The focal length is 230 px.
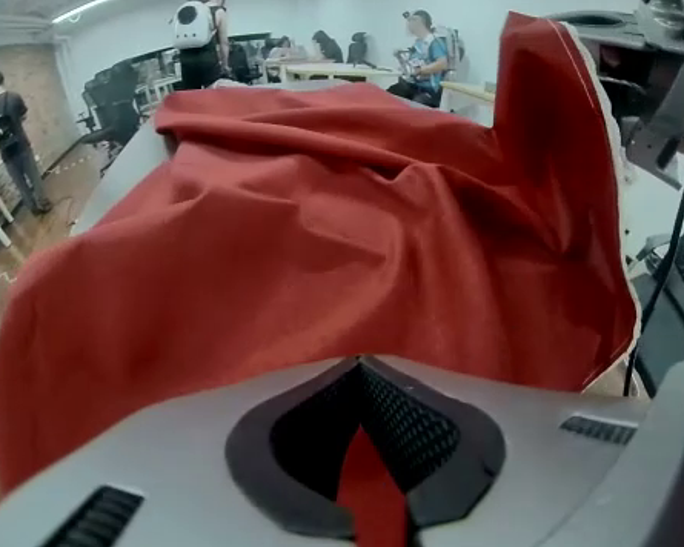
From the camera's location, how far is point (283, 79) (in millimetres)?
2359

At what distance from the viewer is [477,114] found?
74.10 inches

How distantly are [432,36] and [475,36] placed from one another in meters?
0.642

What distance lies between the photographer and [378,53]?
2452 mm

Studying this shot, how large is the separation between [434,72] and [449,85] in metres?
0.530

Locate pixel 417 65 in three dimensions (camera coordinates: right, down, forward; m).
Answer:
(0.631, -1.768, 1.437)

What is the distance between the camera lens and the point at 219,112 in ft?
1.182

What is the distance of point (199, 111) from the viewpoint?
361 millimetres

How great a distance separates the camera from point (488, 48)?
1348 millimetres

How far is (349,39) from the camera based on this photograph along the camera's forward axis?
106.03 inches

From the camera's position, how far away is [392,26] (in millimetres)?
1997

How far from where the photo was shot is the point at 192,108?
36.4cm

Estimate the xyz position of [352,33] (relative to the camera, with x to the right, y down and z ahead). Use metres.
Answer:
(0.103, -3.878, 2.565)

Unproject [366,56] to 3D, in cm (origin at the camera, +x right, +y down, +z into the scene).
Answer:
(33.4, -337.4, 265.6)
